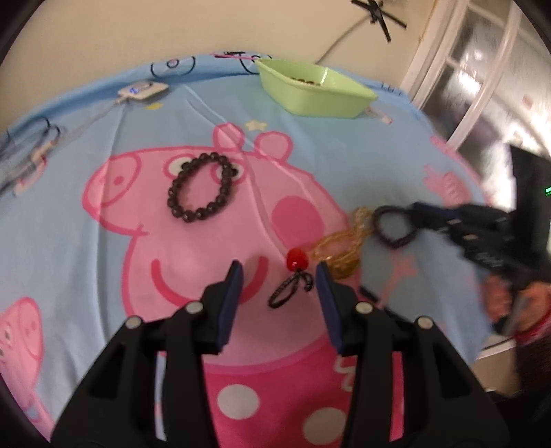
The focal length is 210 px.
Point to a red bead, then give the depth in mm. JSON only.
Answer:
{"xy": [297, 258], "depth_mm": 130}

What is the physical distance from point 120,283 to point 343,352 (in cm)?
13.1

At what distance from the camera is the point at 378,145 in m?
0.273

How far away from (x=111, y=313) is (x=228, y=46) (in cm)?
44.0

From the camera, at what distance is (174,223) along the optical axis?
0.138m

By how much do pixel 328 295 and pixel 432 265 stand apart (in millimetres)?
143

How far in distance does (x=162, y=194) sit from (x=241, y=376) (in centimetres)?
14.0

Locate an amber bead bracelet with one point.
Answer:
(339, 249)

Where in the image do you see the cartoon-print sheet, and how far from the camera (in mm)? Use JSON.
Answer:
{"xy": [103, 275], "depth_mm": 102}

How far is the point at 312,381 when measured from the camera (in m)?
0.096

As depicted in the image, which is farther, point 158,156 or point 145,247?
point 158,156

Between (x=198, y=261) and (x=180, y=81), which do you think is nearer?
(x=198, y=261)

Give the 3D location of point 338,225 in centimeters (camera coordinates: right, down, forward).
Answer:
(4.8, 0.5, 16.5)

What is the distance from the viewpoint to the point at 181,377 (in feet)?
0.143

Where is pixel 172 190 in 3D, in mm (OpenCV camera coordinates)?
(-81, -23, 149)

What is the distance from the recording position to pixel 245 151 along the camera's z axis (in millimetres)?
197

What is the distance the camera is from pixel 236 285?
10.3 centimetres

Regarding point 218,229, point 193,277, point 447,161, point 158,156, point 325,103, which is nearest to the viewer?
point 193,277

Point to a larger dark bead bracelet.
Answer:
[203,187]

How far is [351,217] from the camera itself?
0.174 metres

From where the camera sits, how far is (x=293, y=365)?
0.101 m
